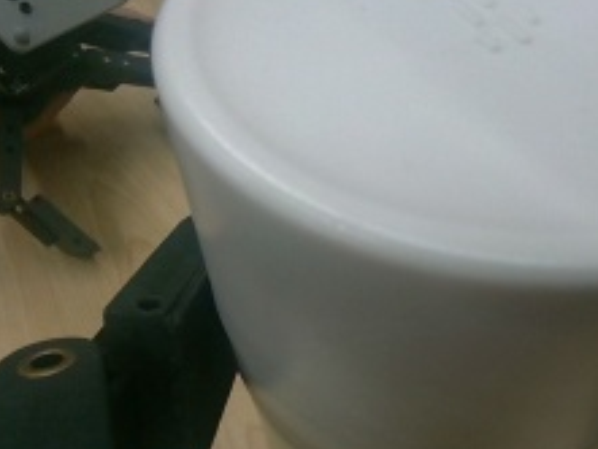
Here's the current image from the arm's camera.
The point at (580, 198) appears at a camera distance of 4 centimetres.
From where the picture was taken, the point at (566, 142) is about 5 centimetres away.
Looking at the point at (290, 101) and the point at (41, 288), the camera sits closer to the point at (290, 101).
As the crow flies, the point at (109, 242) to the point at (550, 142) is 31 centimetres.
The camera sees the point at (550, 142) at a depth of 5 centimetres.
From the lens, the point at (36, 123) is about 33 centimetres away.
